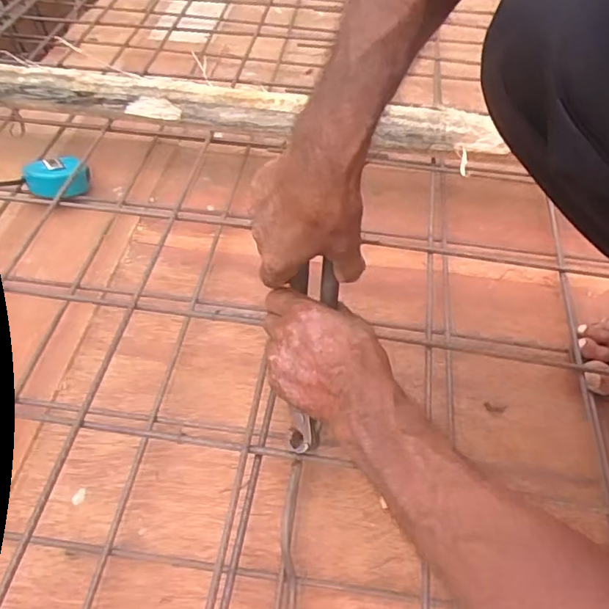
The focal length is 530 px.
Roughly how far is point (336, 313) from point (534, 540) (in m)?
0.204

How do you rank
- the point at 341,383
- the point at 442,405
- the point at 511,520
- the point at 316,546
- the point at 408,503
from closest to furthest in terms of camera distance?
the point at 511,520, the point at 408,503, the point at 341,383, the point at 316,546, the point at 442,405

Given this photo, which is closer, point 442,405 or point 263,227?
point 263,227

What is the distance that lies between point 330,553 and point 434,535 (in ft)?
0.715

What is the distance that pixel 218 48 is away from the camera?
3.095ft

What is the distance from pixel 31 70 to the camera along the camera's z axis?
70.6cm

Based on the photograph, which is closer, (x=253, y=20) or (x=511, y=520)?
(x=511, y=520)

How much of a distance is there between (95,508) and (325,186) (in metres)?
0.367

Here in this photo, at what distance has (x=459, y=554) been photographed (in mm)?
271

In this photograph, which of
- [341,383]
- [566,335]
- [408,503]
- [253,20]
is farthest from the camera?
[253,20]

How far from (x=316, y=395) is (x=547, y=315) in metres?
0.388

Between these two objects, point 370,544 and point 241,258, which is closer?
point 370,544

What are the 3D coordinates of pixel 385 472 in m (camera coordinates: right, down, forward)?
(0.049, 0.103, 0.326)

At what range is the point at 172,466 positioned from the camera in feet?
1.703

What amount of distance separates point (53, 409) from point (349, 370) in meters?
0.325

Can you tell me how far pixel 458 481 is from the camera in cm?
29.4

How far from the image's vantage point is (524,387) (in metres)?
0.582

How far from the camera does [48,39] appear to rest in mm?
879

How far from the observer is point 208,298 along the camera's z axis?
2.118ft

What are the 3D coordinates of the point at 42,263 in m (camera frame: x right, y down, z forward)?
(-0.325, -0.051, 0.664)

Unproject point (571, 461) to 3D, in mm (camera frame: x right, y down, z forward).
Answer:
(268, 157, 537)

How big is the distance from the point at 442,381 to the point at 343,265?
0.792ft

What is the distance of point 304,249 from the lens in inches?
14.76
